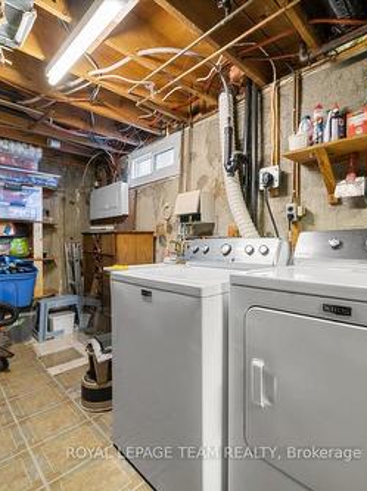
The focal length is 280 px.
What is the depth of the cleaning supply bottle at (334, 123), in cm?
150.2
